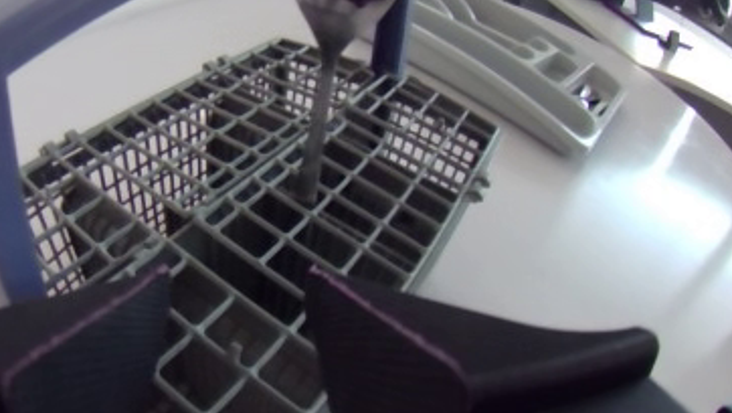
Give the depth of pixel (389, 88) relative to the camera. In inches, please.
9.4in
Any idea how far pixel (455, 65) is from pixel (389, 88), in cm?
29.1cm
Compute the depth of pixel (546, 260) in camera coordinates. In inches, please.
13.7in
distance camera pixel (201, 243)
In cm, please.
14.9cm
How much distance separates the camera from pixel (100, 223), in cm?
14.7cm
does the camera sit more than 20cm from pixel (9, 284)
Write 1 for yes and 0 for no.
0
